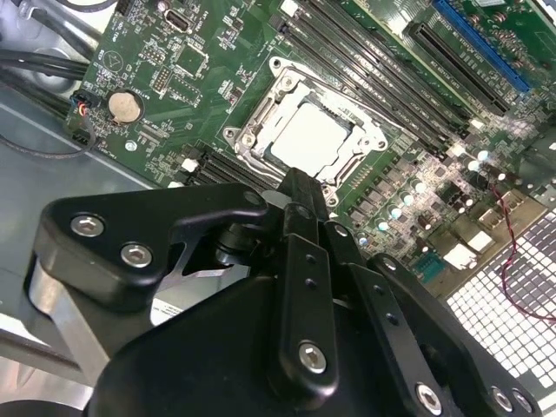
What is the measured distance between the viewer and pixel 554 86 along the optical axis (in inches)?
8.01

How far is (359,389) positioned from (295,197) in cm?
8.0

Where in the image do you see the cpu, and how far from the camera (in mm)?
(308, 140), 241 mm

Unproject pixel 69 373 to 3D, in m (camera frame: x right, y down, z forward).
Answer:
(-0.079, 0.063, 0.130)

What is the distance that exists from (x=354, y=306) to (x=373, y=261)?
3.1cm

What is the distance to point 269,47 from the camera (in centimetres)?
22.0

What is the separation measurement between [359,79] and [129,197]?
0.191 meters

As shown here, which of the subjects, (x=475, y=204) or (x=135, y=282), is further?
(x=475, y=204)

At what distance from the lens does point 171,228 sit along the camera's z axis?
0.084 m

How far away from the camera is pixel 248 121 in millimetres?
237

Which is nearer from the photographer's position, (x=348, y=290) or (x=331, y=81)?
(x=348, y=290)

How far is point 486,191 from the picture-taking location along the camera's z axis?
0.847 feet

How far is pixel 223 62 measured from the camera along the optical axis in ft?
0.730

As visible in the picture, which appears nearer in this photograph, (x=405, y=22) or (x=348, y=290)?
(x=348, y=290)

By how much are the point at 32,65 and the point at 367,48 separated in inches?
8.64

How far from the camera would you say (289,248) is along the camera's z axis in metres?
0.093

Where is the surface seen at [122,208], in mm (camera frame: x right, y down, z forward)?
(-36, 0, 81)

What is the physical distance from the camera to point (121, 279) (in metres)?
0.065
